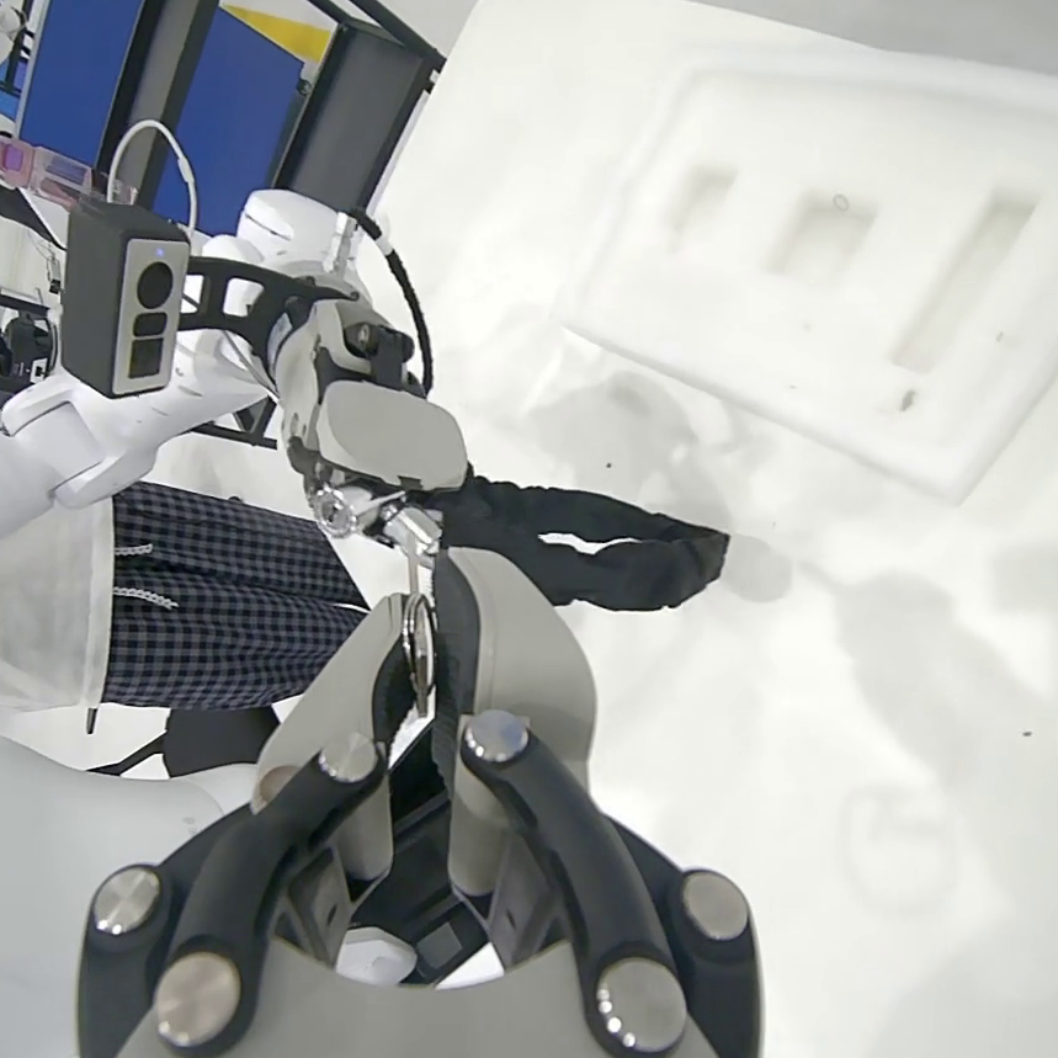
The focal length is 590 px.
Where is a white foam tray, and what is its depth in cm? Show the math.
Pixel: (872, 250)
Edge pixels: (787, 424), (947, 60)
Span in pixels = sqrt((947 - 787)**2 + (424 - 60)**2) = 398 px
Physical span ~ 22.0 cm
Depth = focal length * physical span / span in pixels = 590 * 22.0 / 398 = 32.6 cm
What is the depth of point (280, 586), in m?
1.02
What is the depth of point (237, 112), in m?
1.66
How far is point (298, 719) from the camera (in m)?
0.10
